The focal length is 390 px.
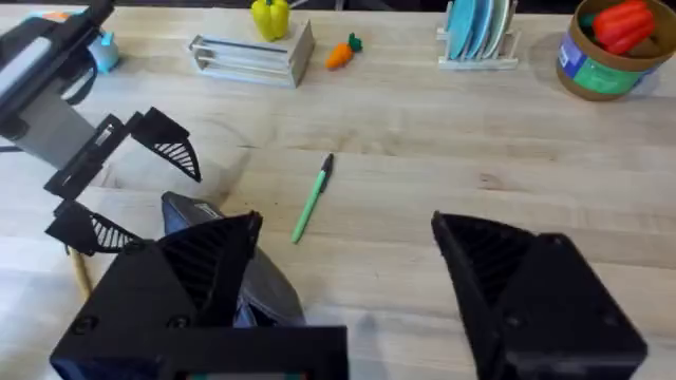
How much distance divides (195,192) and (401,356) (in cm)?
37.3

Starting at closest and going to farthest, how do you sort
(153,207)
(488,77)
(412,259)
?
1. (412,259)
2. (153,207)
3. (488,77)

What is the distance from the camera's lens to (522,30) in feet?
2.240

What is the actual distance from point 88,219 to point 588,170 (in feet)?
2.114

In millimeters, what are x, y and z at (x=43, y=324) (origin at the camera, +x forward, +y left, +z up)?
(516, 399, -188)

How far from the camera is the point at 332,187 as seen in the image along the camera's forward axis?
1.875ft

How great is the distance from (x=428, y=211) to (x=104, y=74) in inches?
25.06

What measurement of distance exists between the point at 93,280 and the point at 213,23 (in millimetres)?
451

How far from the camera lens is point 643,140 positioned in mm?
566

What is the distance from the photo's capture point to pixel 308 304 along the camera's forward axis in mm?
499

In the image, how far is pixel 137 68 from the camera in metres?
0.717

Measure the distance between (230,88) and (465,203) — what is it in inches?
17.17

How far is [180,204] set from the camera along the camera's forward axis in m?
0.486

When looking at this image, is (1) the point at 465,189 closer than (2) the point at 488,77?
Yes

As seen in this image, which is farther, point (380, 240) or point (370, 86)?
point (370, 86)

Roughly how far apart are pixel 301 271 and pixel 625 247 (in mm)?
423

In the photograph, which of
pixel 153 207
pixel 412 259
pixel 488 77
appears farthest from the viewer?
pixel 488 77

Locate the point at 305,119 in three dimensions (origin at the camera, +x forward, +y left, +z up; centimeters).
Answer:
(63.1, 6.0, 10.6)

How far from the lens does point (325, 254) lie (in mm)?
527

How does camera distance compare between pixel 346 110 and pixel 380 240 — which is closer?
pixel 380 240

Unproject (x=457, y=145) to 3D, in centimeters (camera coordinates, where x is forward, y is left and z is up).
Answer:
(58.7, -17.5, 6.0)

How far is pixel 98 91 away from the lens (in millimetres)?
698

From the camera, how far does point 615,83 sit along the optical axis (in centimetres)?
55.2
